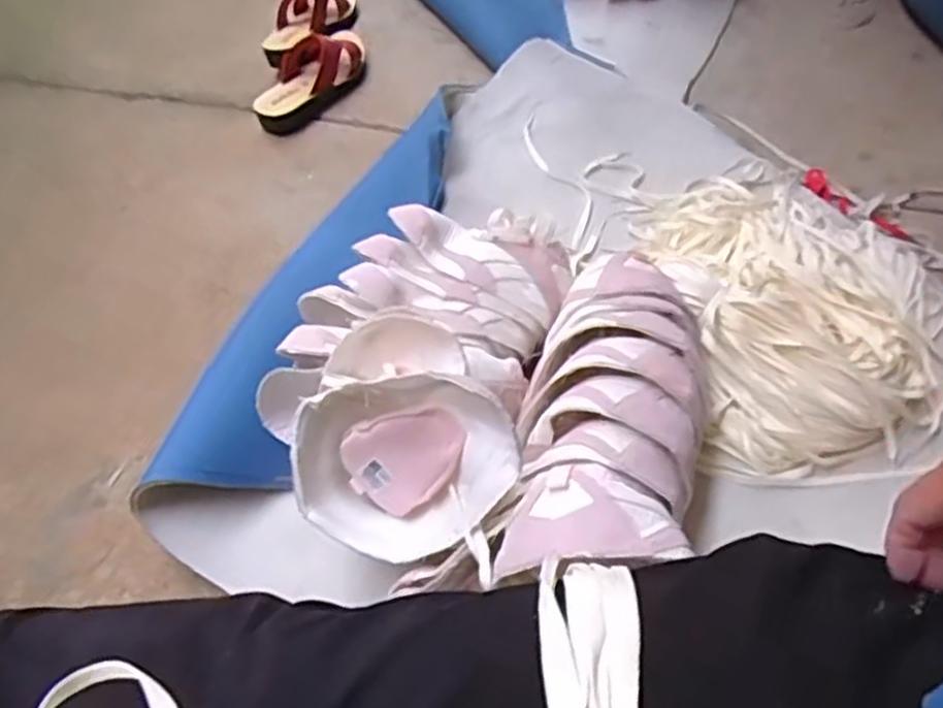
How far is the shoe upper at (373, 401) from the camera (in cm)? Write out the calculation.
Endpoints: (291, 464), (519, 464)
Real size ≈ 17.9 cm
Apparent size = 519 − 291 = 228 px
Focal length ≈ 790 px
Distance = focal length × real size / apparent size = 790 × 17.9 / 228 = 62.0 cm
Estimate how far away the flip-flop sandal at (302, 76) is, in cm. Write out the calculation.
Endpoints: (257, 117), (361, 39)
Real size ≈ 19.0 cm
Apparent size = √((361 − 257)² + (117 − 39)²) = 130 px
Distance = focal length × real size / apparent size = 790 × 19.0 / 130 = 115.5 cm
